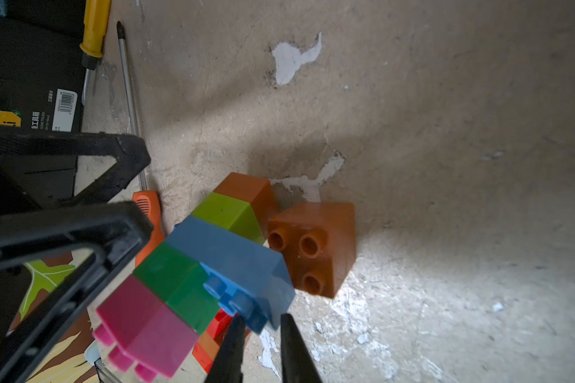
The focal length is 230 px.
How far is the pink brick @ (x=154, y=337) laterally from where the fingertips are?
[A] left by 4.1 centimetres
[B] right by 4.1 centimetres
[A] left by 4.1 centimetres
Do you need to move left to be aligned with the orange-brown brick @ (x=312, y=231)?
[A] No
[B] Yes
[A] No
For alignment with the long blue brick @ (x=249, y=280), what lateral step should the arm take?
left by 0.5 centimetres
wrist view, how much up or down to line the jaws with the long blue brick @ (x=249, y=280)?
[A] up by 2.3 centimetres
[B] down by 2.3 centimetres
[A] up by 2.3 centimetres
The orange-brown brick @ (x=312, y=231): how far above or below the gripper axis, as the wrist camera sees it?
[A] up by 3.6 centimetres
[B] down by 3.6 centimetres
[A] up by 3.6 centimetres
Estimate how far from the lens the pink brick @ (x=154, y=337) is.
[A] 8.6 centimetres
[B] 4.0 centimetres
[A] 8.6 centimetres
